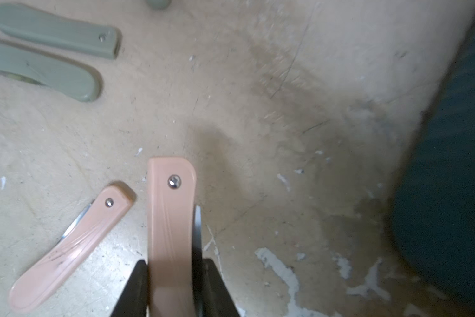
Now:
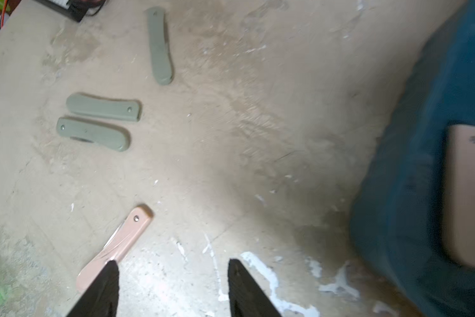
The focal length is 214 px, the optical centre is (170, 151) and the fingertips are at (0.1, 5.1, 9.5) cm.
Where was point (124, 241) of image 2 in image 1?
[90, 235]
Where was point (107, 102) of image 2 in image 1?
[64, 22]
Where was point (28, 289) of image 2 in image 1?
out of view
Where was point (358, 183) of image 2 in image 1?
[397, 166]
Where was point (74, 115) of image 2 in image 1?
[8, 38]
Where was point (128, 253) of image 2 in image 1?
[95, 252]
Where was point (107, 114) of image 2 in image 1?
[64, 41]
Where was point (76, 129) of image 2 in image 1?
[10, 60]
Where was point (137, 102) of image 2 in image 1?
[114, 29]
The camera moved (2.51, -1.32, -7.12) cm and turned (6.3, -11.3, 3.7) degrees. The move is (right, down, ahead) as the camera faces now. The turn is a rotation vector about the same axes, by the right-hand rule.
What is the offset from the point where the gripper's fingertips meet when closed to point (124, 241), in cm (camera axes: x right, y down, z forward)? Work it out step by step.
Match in image 1: (90, 235)
Lens distortion: small, but non-square pixels can throw off triangulation
Depth by eye ≈ 21.8 cm
Right of the camera ≈ -4.8 cm
Down from the camera ≈ 8.5 cm
Offset = (right, down, depth) - fingertips = (-4.8, 8.5, 21.8) - (0.1, 5.1, 9.5) = (-4.9, 3.4, 12.3) cm
Would the fingertips close on that exact spot? no
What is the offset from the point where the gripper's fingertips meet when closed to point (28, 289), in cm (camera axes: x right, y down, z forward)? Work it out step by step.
Match in image 1: out of view, so can't triangulate
Depth by eye ≈ 23.9 cm
Right of the camera ≈ -16.0 cm
Down from the camera ≈ 14.4 cm
Offset = (right, down, depth) - fingertips = (-16.0, 14.4, 23.9) - (0.1, 5.1, 9.5) = (-16.1, 9.3, 14.4) cm
Would the fingertips close on that exact spot? no
